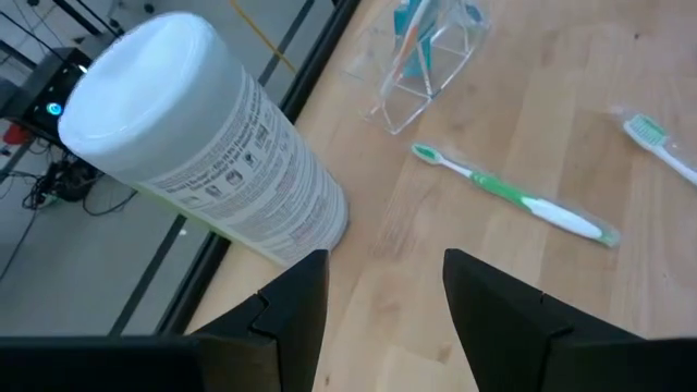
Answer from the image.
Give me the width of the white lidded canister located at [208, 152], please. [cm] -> The white lidded canister located at [208, 152]: about 9.5 cm.
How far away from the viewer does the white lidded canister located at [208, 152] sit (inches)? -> Around 7.8 in.
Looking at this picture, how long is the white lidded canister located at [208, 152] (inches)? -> Around 8.7 in long.
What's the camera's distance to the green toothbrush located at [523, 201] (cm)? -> Looks like 29.3 cm.
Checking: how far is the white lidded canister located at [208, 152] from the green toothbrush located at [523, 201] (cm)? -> Somewhere around 24.5 cm.
